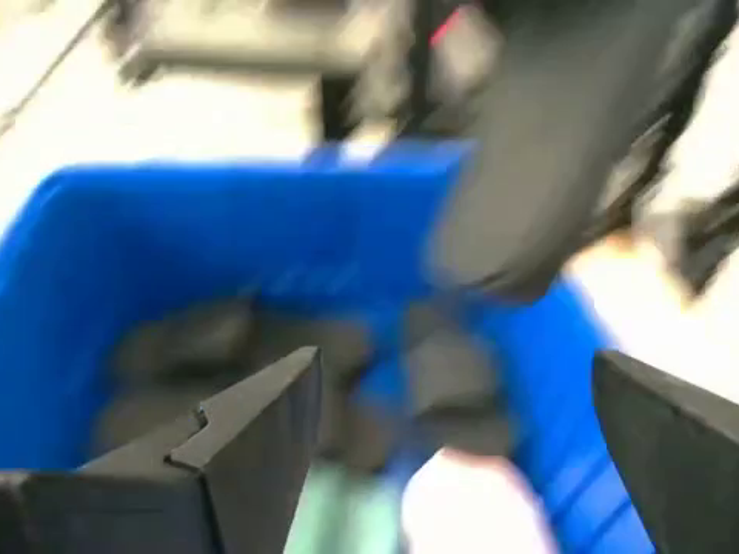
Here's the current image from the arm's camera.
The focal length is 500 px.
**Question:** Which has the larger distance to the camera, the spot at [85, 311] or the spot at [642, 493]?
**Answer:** The spot at [85, 311] is further away.

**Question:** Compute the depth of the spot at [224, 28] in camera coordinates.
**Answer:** Roughly 89.8 cm.

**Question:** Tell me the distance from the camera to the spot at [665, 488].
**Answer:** Approximately 7.6 cm.

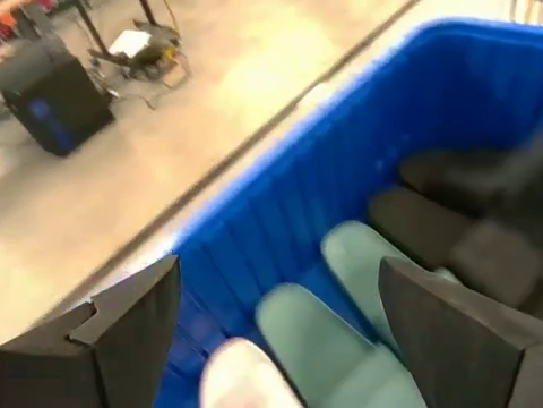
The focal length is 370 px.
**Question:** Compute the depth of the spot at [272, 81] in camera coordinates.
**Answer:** Roughly 238.1 cm.

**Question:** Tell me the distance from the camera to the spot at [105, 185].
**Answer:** Approximately 209.4 cm.

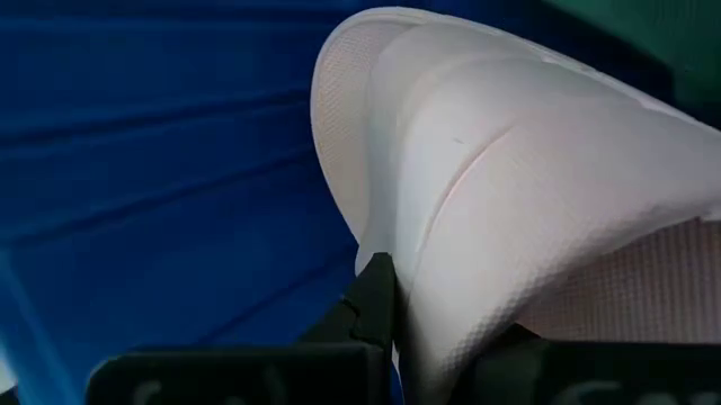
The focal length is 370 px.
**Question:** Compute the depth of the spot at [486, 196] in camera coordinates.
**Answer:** Roughly 7.7 cm.

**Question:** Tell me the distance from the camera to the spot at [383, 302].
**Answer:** Approximately 7.3 cm.

